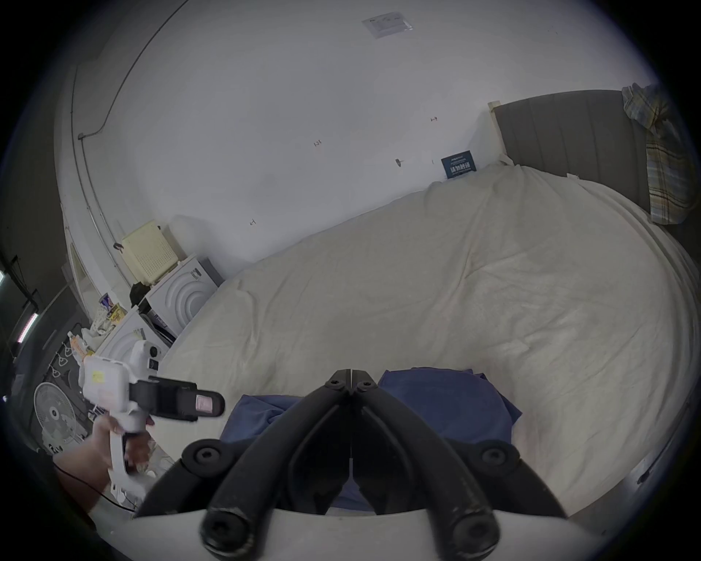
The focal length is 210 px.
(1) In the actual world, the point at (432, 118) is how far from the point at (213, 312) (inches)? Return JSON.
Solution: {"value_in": 58.4}
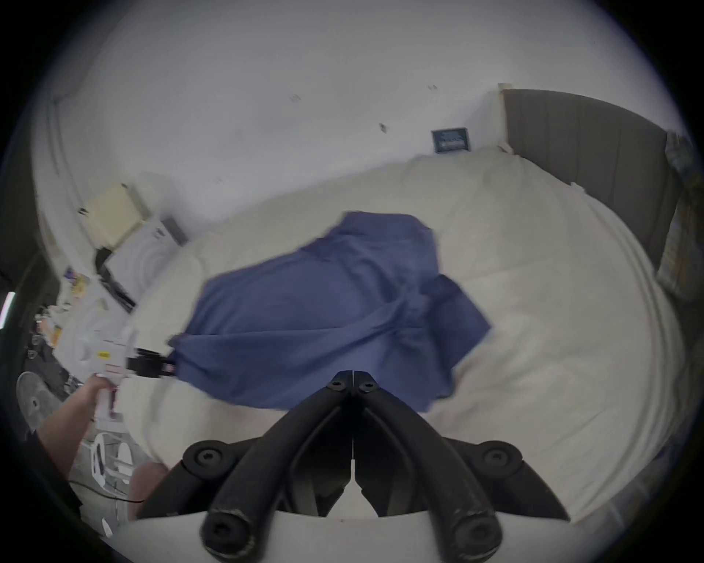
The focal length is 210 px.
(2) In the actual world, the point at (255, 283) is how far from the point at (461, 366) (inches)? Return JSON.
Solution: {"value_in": 17.3}
